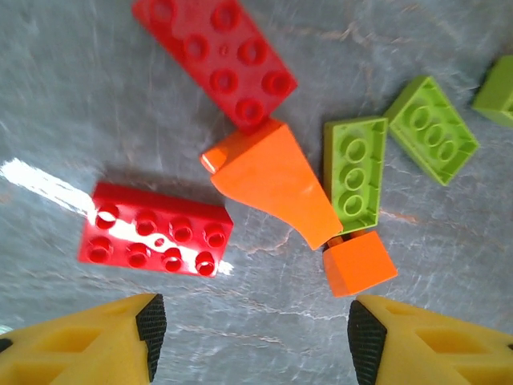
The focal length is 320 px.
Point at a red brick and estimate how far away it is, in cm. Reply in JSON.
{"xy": [156, 230], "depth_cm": 13.7}
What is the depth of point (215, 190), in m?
0.162
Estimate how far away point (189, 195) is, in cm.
15.9
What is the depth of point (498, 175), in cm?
22.4
